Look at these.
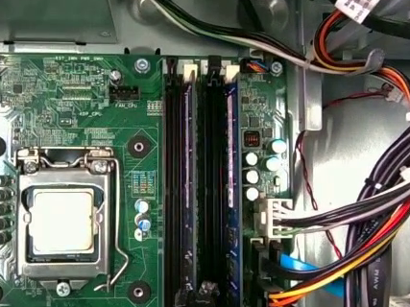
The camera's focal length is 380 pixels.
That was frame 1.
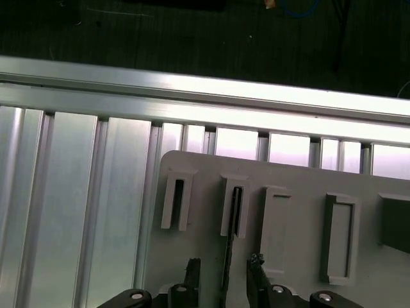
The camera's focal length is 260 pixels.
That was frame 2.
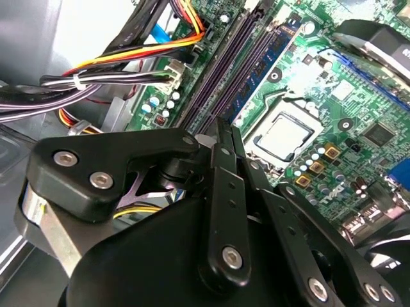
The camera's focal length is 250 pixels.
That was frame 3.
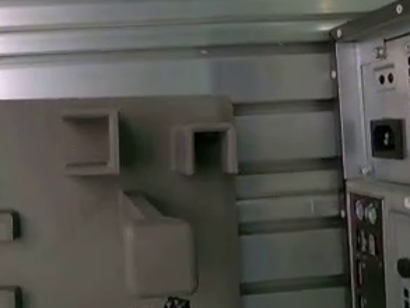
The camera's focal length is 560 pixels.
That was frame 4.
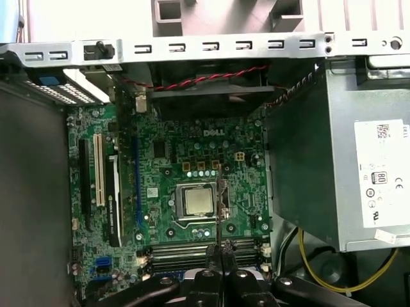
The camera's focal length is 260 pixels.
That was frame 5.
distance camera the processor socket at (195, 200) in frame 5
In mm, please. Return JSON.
{"result_mm": 313}
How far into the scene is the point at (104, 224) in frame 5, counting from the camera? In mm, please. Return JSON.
{"result_mm": 309}
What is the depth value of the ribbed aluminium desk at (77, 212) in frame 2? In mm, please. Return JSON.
{"result_mm": 178}
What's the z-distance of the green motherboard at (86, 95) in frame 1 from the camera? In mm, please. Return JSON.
{"result_mm": 196}
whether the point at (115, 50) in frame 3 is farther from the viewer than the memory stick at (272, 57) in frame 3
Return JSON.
{"result": false}
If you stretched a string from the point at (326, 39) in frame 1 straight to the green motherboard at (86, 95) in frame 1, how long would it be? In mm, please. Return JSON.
{"result_mm": 124}
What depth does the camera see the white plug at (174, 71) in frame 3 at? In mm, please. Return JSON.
{"result_mm": 176}
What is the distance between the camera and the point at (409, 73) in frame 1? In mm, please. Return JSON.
{"result_mm": 241}
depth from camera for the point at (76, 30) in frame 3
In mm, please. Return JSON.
{"result_mm": 205}
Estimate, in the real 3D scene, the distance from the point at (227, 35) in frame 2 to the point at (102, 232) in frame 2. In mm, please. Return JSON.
{"result_mm": 993}
